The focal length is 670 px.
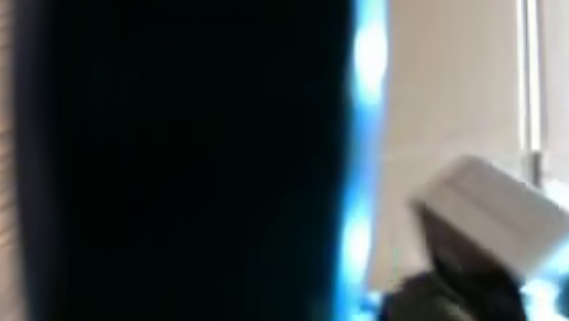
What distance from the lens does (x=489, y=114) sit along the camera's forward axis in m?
1.058

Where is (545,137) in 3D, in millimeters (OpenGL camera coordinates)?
(374, 38, -1065)

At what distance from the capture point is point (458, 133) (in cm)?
106.6

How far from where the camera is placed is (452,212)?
0.192 m

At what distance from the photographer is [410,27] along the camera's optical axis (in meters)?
1.028

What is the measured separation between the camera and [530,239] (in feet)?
0.592

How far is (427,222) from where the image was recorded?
7.94 inches

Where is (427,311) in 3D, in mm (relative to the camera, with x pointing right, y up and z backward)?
(44, -47, -232)

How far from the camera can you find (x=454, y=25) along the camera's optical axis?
102.7cm

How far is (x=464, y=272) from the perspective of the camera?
20.3cm

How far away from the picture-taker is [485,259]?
0.185 metres

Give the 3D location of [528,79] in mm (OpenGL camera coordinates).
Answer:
(347, 121, -1045)
